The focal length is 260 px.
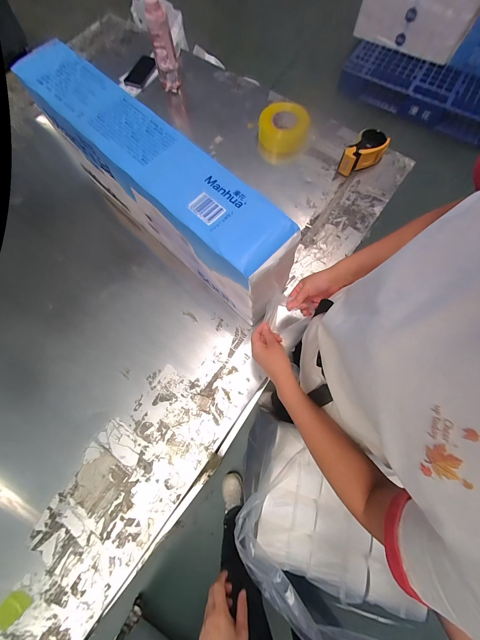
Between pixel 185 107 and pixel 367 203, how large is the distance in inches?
30.46

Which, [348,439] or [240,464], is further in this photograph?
[240,464]

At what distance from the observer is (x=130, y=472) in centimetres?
62.1

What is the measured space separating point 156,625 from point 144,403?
1220 millimetres

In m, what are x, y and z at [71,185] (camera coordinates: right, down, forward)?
(-0.584, -0.465, 0.912)

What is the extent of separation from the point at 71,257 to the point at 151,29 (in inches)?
30.88

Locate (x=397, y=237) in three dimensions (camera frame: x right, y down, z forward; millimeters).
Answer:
(282, -148, 472)

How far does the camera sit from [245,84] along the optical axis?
1.067 metres

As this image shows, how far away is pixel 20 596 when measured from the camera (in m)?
0.564

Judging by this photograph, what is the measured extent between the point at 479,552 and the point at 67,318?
845 mm

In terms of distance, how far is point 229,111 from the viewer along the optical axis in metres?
0.969

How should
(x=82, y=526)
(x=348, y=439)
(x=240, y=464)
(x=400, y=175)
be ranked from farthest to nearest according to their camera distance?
(x=240, y=464) → (x=400, y=175) → (x=82, y=526) → (x=348, y=439)

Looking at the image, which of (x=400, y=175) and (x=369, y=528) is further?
(x=400, y=175)

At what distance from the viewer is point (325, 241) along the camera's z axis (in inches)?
31.65

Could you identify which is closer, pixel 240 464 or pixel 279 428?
pixel 279 428

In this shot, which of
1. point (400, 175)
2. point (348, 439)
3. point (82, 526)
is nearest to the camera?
point (348, 439)

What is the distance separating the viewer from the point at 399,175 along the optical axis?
0.878 metres

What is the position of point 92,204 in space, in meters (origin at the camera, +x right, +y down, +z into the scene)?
(-0.509, -0.399, 0.912)

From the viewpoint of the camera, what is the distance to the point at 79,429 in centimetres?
64.8

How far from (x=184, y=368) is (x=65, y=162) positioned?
871mm

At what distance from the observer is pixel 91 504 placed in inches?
23.79

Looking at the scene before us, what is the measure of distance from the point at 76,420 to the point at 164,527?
328 millimetres

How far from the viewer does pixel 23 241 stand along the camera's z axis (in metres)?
0.782
